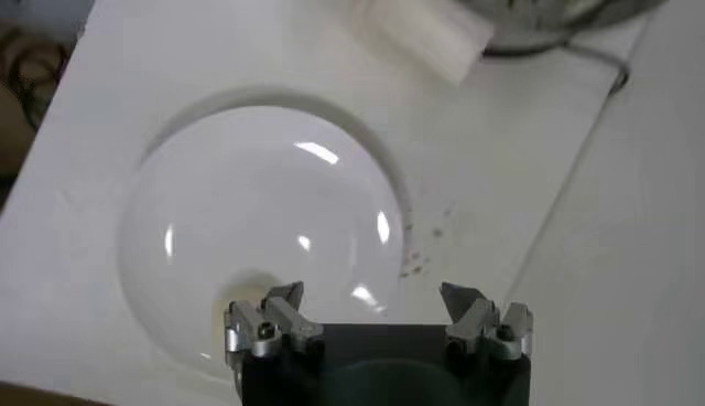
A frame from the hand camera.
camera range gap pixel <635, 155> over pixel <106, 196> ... 11.6 centimeters
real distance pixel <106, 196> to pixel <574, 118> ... 61.0 centimeters
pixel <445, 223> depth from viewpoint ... 48.7 centimeters
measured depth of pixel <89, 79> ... 35.0 centimeters
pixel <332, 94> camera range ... 41.5 centimeters
